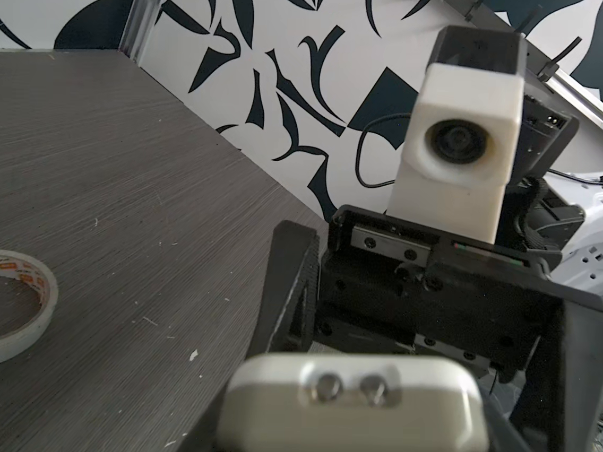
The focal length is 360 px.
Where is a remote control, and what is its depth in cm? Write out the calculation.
Position in the image: (355, 413)
Endpoints: (216, 432), (487, 436)
Span in pixels = √((487 − 216)² + (436 − 432)²) = 271 px
Real span ≈ 4.7 cm
Distance from the camera = focal length × real span ÷ span in pixels = 360 × 4.7 ÷ 271 = 6.2 cm
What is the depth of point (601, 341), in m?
0.120
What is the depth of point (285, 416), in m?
0.060
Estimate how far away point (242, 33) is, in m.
0.719
